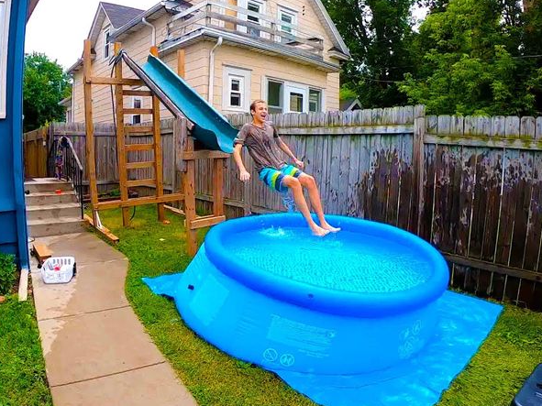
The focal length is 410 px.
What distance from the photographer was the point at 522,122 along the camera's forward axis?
398 centimetres

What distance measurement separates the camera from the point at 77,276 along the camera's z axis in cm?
463

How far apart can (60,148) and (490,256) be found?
8779 mm

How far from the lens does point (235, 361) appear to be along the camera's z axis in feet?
9.71

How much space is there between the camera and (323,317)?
2781mm

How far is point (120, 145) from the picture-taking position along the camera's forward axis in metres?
6.62

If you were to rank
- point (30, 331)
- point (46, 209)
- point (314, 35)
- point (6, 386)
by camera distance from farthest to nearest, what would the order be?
point (314, 35) > point (46, 209) > point (30, 331) > point (6, 386)

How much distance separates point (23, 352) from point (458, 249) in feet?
13.5

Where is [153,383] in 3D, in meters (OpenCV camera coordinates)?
(-0.77, 1.18, 2.67)

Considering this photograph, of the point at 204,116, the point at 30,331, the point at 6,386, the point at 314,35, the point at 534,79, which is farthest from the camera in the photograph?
the point at 314,35

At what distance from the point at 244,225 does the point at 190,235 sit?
2.44ft

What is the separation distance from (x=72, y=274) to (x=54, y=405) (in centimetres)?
237

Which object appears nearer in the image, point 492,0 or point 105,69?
point 492,0

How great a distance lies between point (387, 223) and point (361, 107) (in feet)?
51.6

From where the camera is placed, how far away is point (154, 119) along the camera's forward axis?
23.0ft

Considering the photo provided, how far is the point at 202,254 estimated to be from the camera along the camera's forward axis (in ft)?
12.4

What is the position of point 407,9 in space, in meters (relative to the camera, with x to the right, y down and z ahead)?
(7.02, -9.99, 21.71)

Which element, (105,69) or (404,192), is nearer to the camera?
(404,192)

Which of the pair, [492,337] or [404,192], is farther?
[404,192]

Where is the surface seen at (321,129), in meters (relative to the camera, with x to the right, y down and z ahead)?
(0.68, -1.00, 5.70)

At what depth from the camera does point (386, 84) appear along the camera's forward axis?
21650 millimetres

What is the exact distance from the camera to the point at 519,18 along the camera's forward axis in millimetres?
12291

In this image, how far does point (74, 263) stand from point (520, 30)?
13051mm
